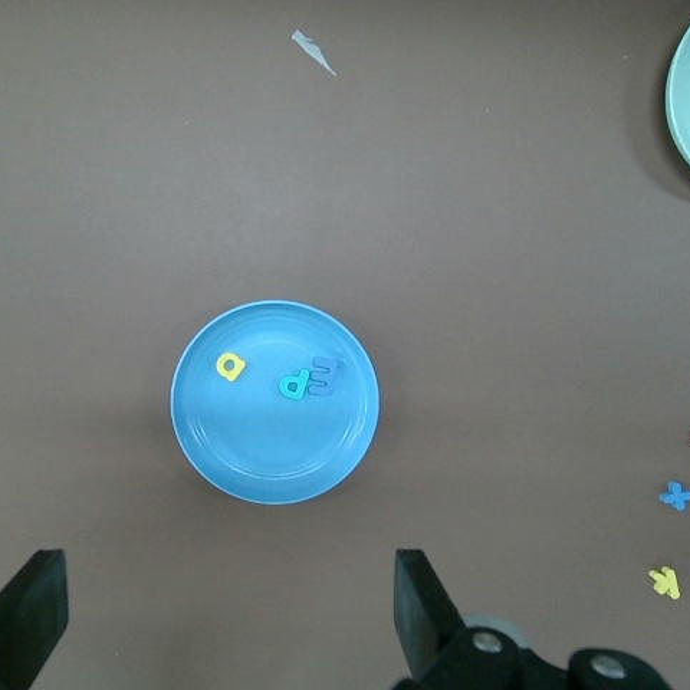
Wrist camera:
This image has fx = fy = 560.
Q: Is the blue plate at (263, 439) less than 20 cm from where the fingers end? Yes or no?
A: No
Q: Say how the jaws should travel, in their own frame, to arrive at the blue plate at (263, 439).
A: 0.6 cm right, 5.9 cm down, 38.5 cm forward
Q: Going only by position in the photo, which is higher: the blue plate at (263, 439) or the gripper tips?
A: The blue plate at (263, 439)
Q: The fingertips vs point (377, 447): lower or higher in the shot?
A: Lower
